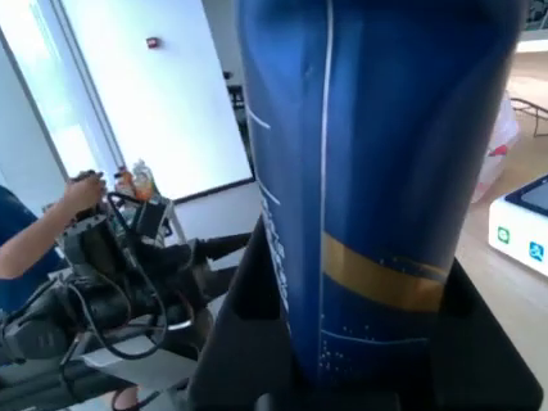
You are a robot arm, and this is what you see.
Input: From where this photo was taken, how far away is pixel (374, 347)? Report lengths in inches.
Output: about 2.6 in
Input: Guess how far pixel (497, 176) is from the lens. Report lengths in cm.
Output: about 57.6 cm
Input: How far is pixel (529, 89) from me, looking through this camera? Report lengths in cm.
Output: about 87.0 cm
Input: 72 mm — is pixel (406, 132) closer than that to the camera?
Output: yes
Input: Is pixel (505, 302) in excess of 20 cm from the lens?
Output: yes
